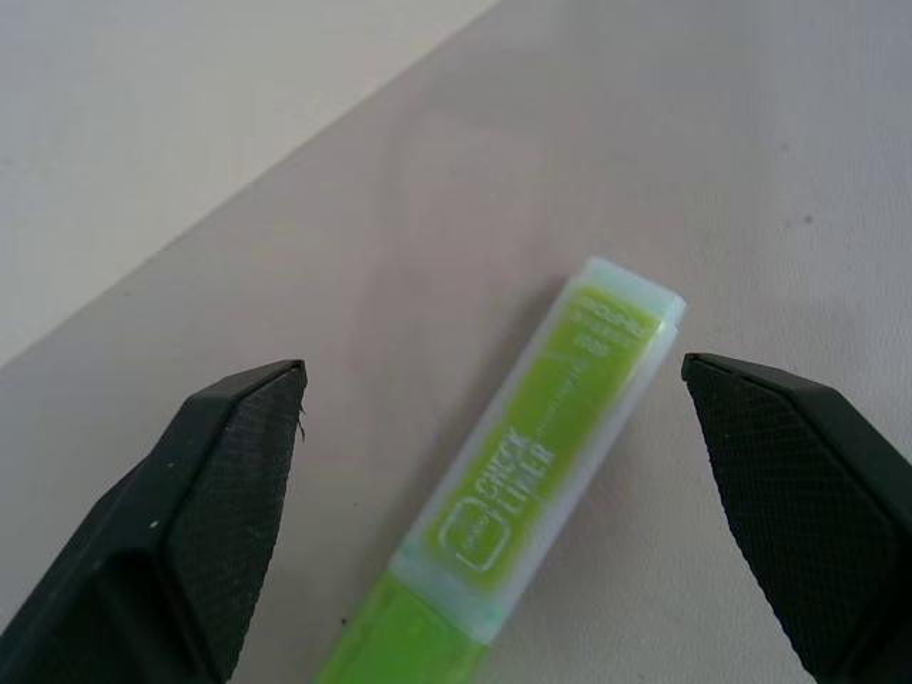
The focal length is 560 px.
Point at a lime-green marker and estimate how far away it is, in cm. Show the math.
Pixel: (536, 499)
Edges: (453, 462), (560, 530)
Apparent span = sqrt((560 - 453)^2 + (530 - 462)^2) = 127 px
Real span: about 2.5 cm
Distance from the camera = focal length * real span / apparent span = 560 * 2.5 / 127 = 11.0 cm
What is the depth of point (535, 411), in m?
0.114
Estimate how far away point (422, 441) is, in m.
0.131
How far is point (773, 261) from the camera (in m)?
0.129
